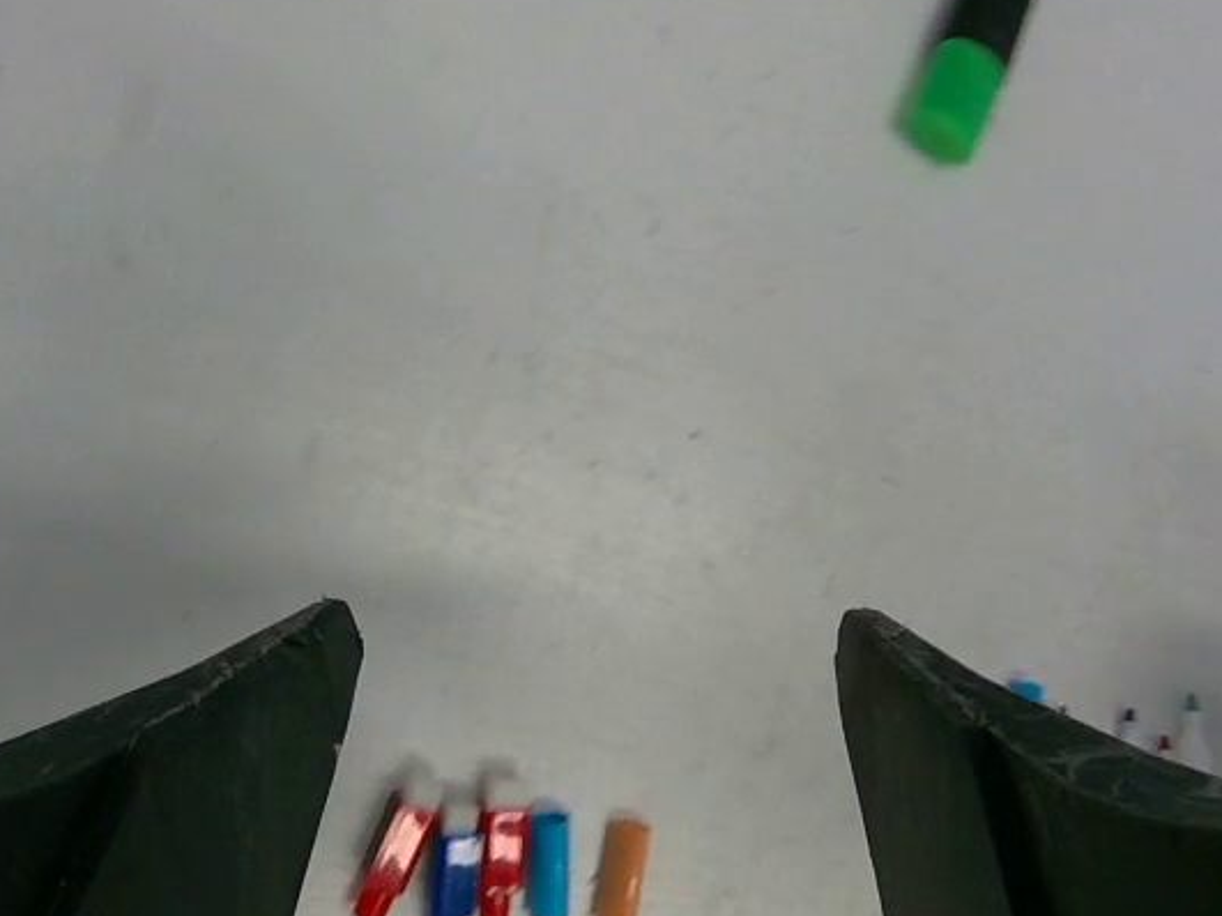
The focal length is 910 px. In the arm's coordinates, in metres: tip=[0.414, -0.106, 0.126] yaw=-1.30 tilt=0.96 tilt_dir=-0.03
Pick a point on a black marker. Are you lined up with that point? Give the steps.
Black marker: pixel (972, 56)
Spot straight below the gripper: (452, 590)
Gap right in the picture: about 0.165 m
Gap up in the picture: about 0.172 m
Picture right, in the arm's axes = (cos(yaw), sin(yaw)) = (cos(-1.30), sin(-1.30)) = (0.267, -0.964)
Picture up, in the arm's axes = (-sin(yaw), cos(yaw)) = (0.964, 0.267)
Move = gap right * picture right + gap up * picture up = 0.165 * (0.267, -0.964) + 0.172 * (0.964, 0.267) = (0.210, -0.113) m
New position = tip + move = (0.414, -0.106) + (0.210, -0.113) = (0.624, -0.219) m
Length of the move = sqrt(0.210^2 + (-0.113)^2) = 0.238 m
Lined up (within 0.02 m)? 0.238 >= 0.02, so no
